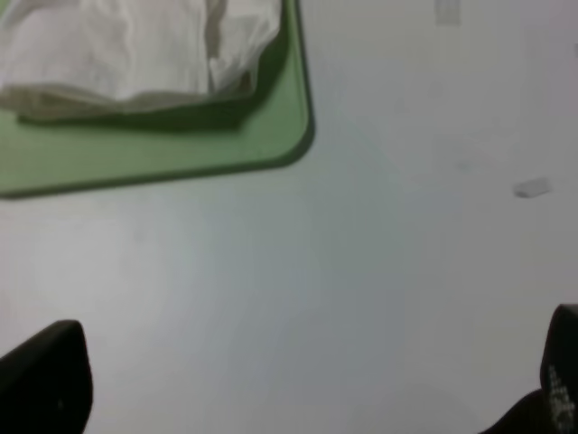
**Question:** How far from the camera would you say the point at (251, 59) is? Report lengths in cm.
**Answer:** 39.7

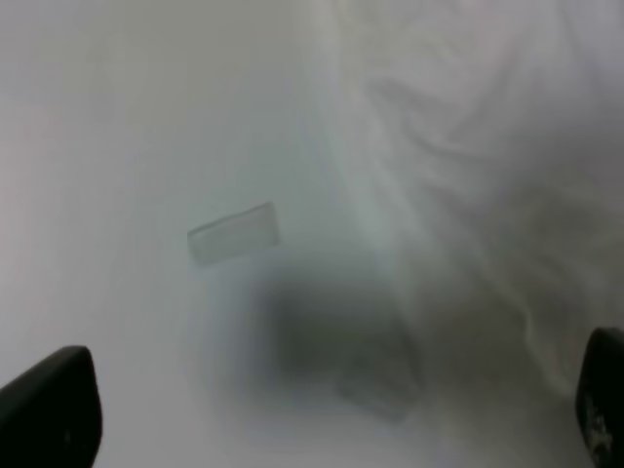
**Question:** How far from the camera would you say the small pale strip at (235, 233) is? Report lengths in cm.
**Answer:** 21.0

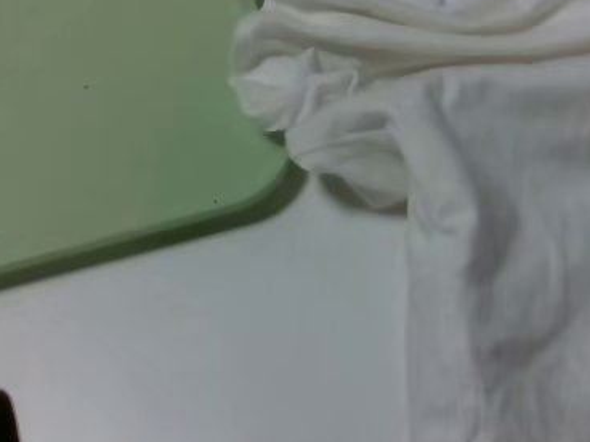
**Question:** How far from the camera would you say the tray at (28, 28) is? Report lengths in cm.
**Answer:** 47.5

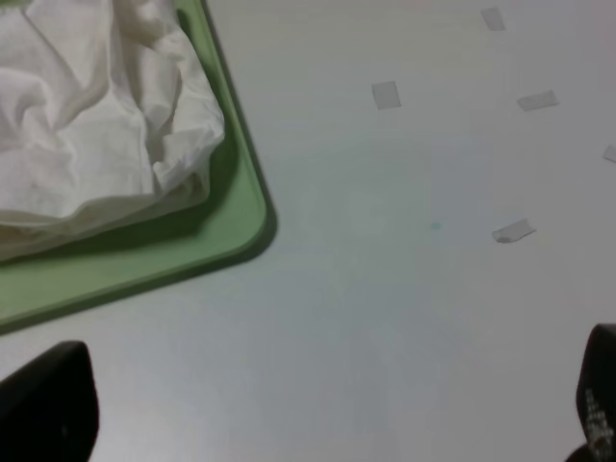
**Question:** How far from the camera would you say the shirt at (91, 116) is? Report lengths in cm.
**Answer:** 43.1

